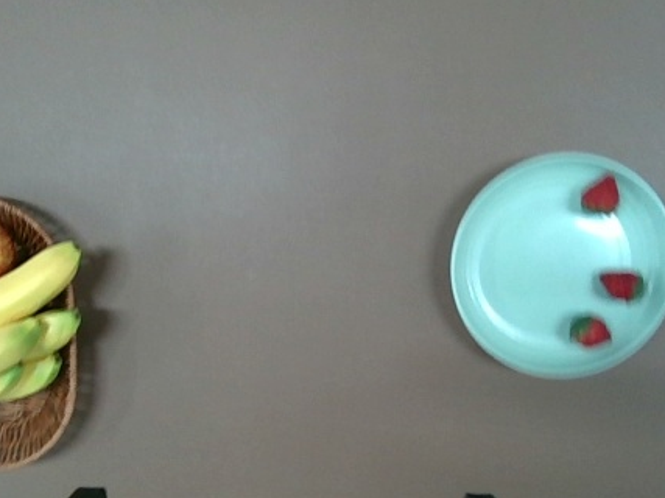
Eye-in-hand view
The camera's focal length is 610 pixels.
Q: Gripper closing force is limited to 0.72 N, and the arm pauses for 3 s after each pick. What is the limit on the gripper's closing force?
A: 0.72 N
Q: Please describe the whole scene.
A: A pale turquoise plate with three strawberries sits on the right of a grey surface. On the left, a brown woven basket holding yellow-green bananas and part of a round, reddish-brown item is cut off by the edge of the photo. The space between them is empty.
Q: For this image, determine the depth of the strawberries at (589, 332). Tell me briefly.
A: The camera is separated from the strawberries at (589, 332) by 543 mm.
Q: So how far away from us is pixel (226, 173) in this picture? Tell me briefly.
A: The depth of pixel (226, 173) is 587 mm.
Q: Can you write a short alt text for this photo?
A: Fruit in a basket and on a round dish, seen from above on a plain grey surface.
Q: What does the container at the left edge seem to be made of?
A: It seems to be made of woven wicker.
